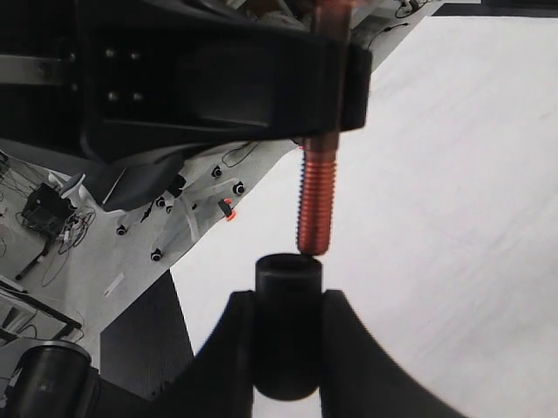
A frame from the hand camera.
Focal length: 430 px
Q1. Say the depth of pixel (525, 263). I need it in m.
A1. 0.347

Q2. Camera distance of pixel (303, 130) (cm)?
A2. 9.8

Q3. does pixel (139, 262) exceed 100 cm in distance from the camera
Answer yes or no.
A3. Yes

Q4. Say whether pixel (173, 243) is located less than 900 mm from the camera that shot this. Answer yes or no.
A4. No

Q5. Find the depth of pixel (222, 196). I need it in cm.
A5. 223.9

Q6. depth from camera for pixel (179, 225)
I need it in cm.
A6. 231.8

